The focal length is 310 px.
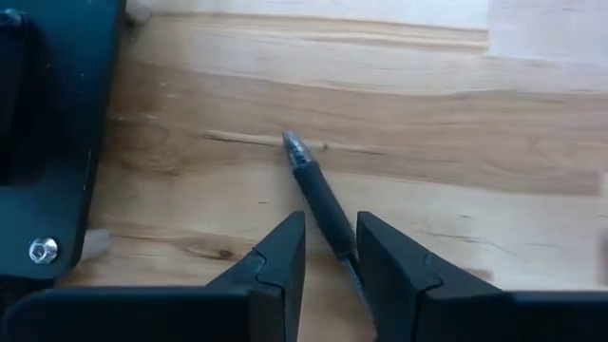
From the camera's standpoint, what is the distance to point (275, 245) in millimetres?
77

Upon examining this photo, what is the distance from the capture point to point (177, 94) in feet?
0.448

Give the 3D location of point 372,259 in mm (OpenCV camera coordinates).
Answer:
(18, 23, 84)

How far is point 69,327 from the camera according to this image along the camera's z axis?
0.035 m

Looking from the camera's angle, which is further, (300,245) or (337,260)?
(337,260)

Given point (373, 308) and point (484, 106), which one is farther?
point (484, 106)

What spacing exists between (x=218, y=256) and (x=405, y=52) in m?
0.118

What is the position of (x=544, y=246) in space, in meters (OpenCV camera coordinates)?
(0.096, 0.029, 0.122)

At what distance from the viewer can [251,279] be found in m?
0.061

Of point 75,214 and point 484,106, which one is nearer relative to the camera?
point 75,214

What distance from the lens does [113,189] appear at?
0.436 feet

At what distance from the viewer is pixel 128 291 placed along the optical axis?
0.035 meters

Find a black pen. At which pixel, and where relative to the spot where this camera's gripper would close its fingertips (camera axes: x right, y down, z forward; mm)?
(321,194), offset (-4, -11, 8)

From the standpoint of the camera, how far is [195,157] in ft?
0.440

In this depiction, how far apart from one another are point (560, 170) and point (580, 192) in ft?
0.038

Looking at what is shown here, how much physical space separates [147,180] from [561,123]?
0.176 meters

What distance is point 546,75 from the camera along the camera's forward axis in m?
0.127

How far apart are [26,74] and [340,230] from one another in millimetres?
124
